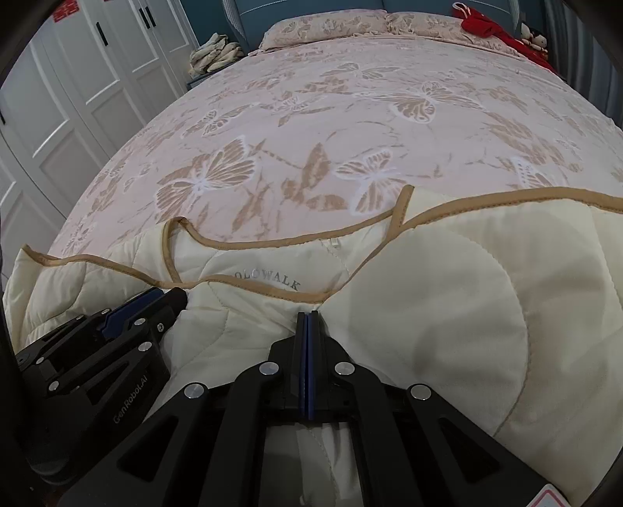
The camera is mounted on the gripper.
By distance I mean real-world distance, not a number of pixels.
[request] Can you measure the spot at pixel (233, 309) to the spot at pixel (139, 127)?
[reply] 154.5 cm.
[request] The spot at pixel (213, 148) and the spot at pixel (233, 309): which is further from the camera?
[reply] The spot at pixel (213, 148).
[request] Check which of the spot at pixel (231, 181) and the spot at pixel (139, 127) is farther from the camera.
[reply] The spot at pixel (139, 127).
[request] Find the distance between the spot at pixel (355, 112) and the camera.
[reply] 22.0 cm.
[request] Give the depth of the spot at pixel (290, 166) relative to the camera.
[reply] 18.8 cm.
